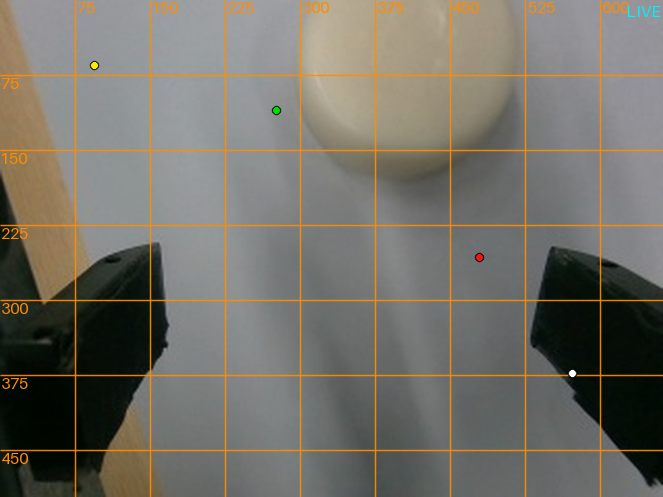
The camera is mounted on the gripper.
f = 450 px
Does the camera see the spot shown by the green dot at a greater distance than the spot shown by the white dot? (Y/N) Y
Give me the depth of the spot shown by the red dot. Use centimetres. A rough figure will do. Around 17cm.
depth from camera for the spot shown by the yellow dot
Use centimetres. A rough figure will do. Estimated at 16cm.
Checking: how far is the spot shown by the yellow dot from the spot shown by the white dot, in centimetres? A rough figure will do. Around 17cm, point to point.
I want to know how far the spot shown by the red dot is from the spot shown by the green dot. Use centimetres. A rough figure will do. Best guess: 9cm.
